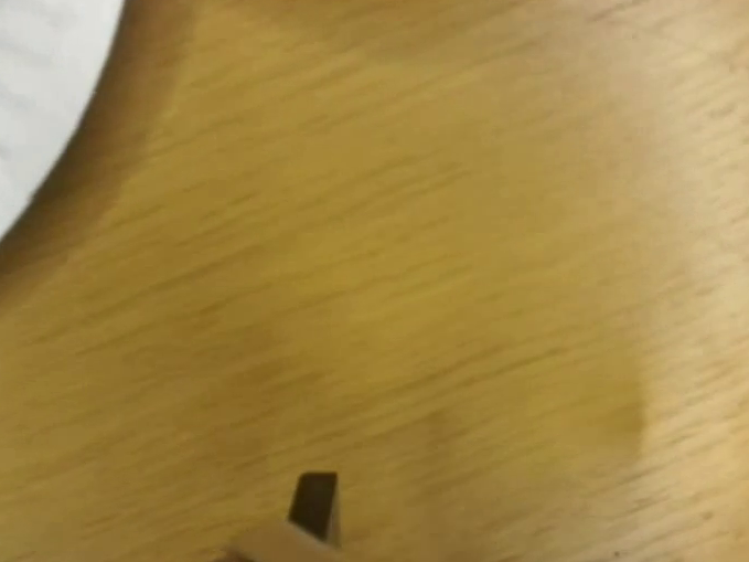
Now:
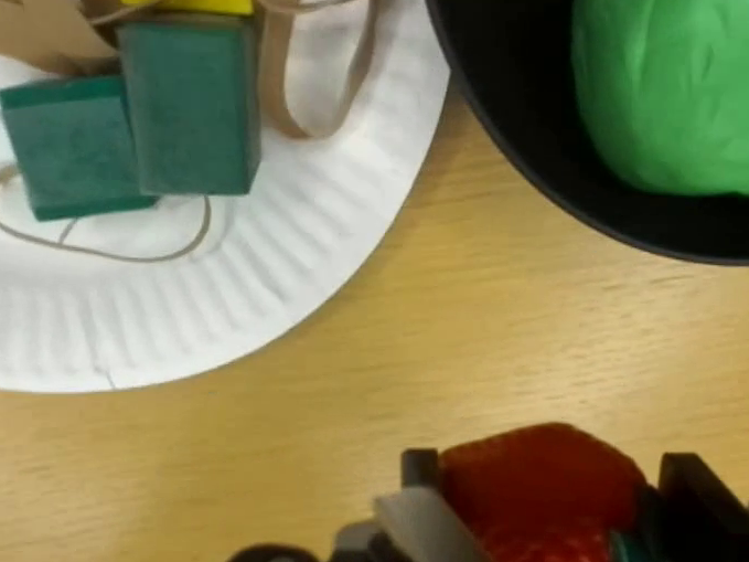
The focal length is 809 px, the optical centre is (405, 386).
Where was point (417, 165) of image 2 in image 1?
out of view
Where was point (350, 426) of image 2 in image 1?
[201, 381]
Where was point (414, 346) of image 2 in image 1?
[256, 220]
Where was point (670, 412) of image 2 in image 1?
[696, 241]
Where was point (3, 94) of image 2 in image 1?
out of view
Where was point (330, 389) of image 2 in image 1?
[151, 324]
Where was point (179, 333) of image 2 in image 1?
out of view
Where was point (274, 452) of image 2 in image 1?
[98, 452]
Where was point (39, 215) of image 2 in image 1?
out of view
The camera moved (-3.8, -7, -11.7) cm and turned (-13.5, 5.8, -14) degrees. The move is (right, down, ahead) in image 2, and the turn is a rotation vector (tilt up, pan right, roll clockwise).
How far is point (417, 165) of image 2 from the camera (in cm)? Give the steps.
Same point in image 1: out of view, so can't triangulate
Depth by eye: about 23.5 cm
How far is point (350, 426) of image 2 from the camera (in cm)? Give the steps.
Same point in image 1: (201, 381)
Lens distortion: small
Without the rotation = (201, 381) rotated by (13.5, -5.8, 14) degrees = (134, 121)
Parallax in y = 121 - 426 = -305 px
Pixels from centre = 121 - 386 = -265 px
Depth = (focal length * move down - pixels from centre * move ahead) / parallax = (809 * (-7) - (-265) * (-11.7)) / (-305) = (-5663 - 3100.5) / (-305) = -8763.5 / (-305) = 28.7 cm
